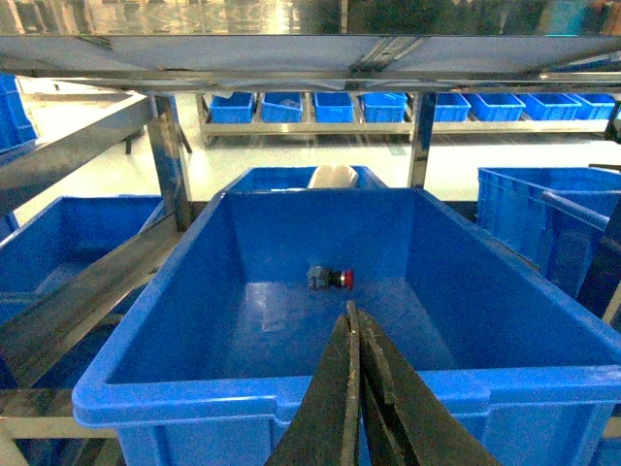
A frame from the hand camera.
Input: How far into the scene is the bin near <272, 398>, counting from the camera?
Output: 21.1 cm.
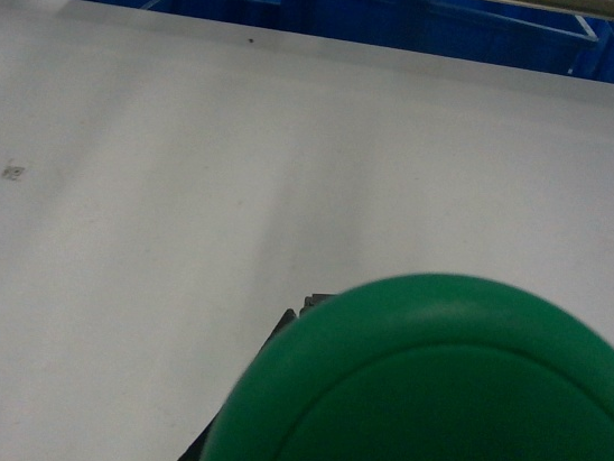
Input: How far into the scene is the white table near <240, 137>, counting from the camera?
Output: 35.8 cm.
